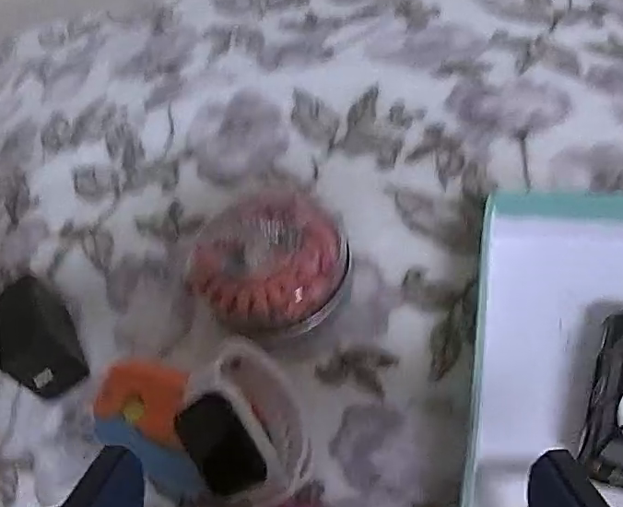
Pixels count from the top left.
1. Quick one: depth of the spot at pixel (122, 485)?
3.9 in.
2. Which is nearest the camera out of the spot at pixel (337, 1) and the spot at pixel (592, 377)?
The spot at pixel (592, 377).
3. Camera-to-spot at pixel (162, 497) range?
8.6 in.
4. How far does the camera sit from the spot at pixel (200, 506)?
8.4 in.
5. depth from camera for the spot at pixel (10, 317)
9.6 in.
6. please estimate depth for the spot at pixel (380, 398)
8.8 in.
